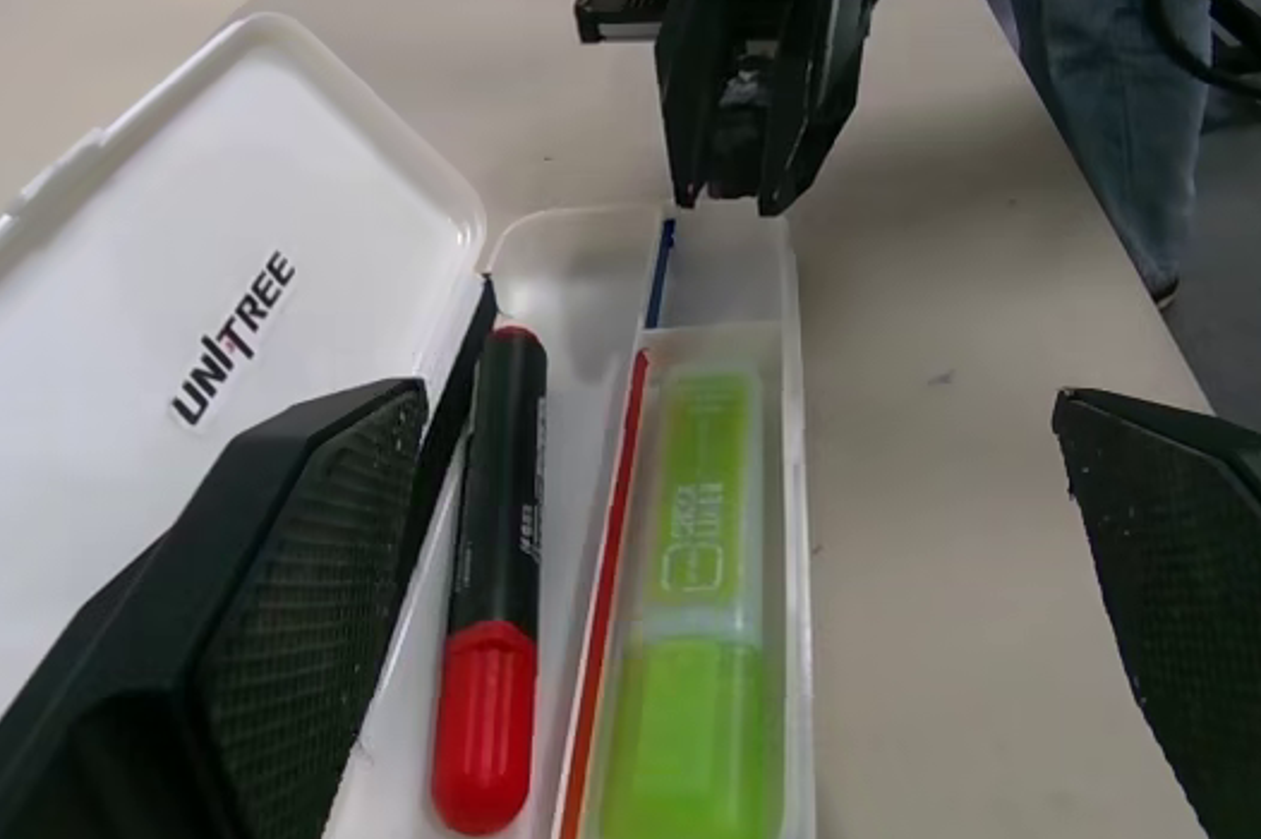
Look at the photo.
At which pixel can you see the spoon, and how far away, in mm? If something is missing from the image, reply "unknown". unknown
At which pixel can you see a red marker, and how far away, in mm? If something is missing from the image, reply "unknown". (487, 619), 185 mm
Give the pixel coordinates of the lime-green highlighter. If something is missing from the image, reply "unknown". (686, 646)
